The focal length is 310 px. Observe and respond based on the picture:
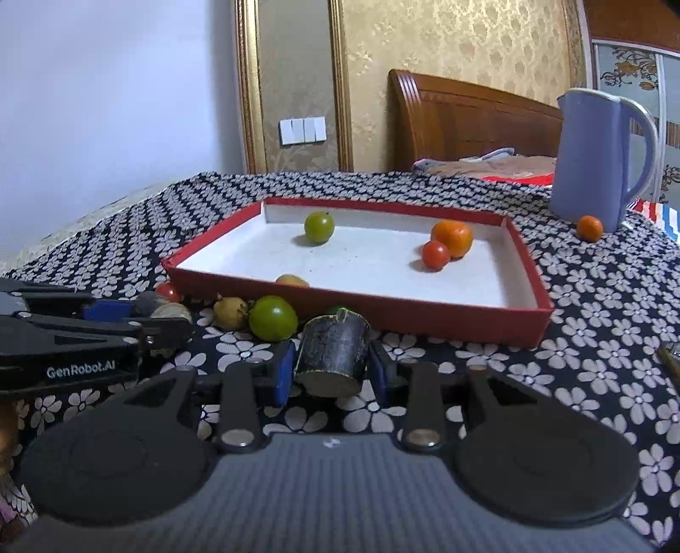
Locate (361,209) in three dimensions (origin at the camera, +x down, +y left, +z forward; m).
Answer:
(-0.073, -0.038, 0.383)

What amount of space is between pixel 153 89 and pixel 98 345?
112.5 cm

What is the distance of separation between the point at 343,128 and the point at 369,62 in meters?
0.339

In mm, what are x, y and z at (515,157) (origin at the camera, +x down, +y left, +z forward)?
(-555, -918, 1308)

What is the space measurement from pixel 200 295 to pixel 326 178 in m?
0.489

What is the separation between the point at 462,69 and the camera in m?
1.306

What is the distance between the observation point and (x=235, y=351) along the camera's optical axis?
0.664 feet

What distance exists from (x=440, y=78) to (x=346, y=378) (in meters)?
1.537

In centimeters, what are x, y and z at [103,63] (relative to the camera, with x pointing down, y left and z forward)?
(-71.4, 78.8, 70.4)

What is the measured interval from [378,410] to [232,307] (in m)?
0.132

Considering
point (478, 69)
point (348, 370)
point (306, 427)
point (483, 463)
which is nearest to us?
point (483, 463)

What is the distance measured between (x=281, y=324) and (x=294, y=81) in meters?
1.066

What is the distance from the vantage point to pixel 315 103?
3.485ft

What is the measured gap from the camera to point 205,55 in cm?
88.7

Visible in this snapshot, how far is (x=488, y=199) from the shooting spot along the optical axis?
0.511m

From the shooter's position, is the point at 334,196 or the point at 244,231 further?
the point at 334,196

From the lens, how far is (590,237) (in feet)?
1.099

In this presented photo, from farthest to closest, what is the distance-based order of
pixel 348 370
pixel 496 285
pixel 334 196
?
pixel 334 196, pixel 496 285, pixel 348 370

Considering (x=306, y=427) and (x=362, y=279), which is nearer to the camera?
(x=306, y=427)

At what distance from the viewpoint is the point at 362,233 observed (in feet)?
1.236

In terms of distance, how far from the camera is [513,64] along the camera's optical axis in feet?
4.681

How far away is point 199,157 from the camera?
1.039 meters
